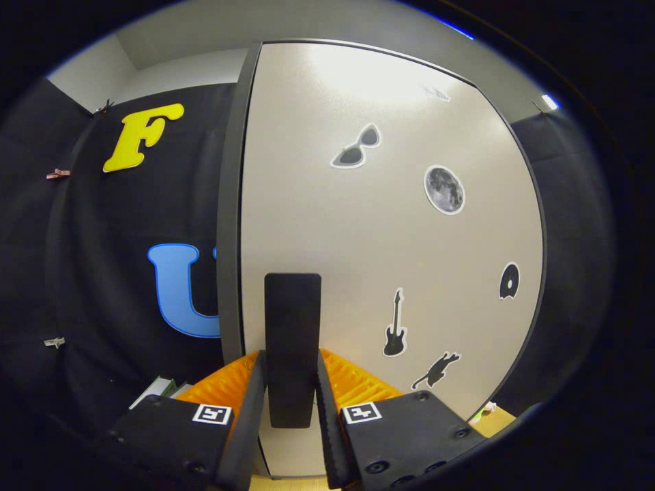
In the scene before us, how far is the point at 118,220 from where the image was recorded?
0.463 metres

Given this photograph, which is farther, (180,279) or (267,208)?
(180,279)

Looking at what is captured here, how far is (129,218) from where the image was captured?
1.571 ft

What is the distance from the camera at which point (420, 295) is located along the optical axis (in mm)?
175

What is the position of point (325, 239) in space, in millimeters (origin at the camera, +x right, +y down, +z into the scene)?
(-1, -5, 161)

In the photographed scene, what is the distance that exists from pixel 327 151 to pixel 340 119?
43 mm

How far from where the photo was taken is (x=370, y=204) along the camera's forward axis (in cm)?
17.1

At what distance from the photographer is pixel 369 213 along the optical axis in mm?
171

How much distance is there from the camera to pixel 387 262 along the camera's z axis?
17.1 cm

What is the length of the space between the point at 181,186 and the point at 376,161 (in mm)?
589

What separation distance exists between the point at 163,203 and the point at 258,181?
1.840 feet

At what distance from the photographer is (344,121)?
0.170 metres

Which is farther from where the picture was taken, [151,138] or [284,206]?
[151,138]

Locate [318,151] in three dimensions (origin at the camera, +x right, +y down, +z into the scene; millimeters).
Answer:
(-5, -86, 164)

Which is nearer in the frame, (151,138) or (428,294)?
(428,294)

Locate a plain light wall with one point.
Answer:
(176, 71)

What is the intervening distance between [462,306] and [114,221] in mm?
850

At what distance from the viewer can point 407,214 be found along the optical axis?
0.583ft
